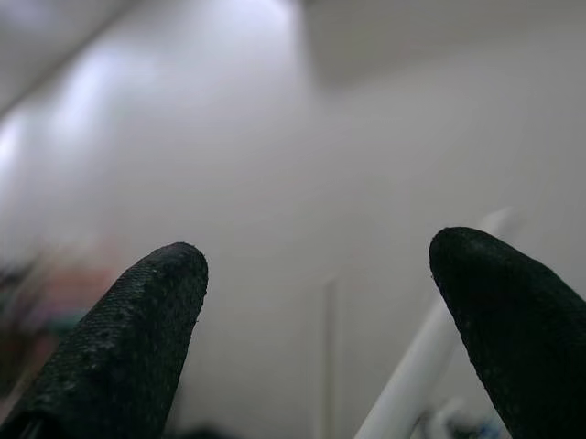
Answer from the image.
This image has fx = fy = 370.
### Tell me if the spot at (459, 66) is beyond 100 cm from the camera.
no

### If you stretched a string from the spot at (559, 313) straight to the spot at (486, 303), how long would it be in centimeters?
1.5

### Depth estimate for the spot at (543, 355), please. (in centimeters)
6.2

### how far apart the spot at (543, 355) and the spot at (459, 66)
(in centimeters)
85.8

### From where the camera sits, does the spot at (178, 249) lie nearer than the spot at (559, 313)?
no

### what depth is the spot at (486, 303) at
(in centimeters)
7.6

### I'd like to know the distance between the spot at (76, 333) and the spot at (178, 249). (in centimeters)
3.1

